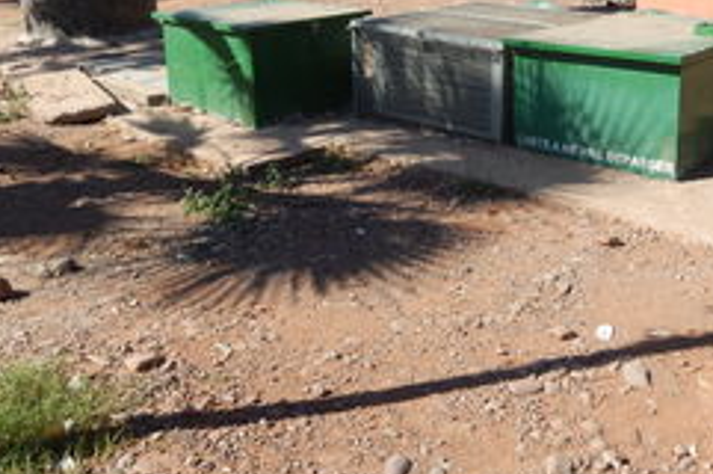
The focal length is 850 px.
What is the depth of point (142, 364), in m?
2.918
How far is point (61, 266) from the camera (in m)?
3.654
